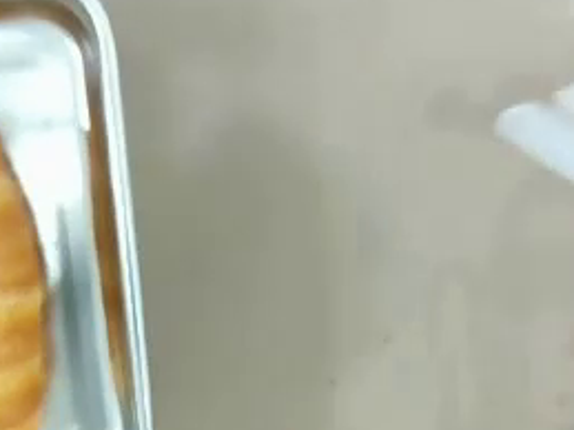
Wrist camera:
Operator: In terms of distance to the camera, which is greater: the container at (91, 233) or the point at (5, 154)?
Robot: the container at (91, 233)
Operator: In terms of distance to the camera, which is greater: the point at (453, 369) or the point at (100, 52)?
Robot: the point at (453, 369)
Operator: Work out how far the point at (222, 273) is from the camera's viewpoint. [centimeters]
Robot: 28.3 centimeters
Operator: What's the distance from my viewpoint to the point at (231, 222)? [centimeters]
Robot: 28.1 centimeters
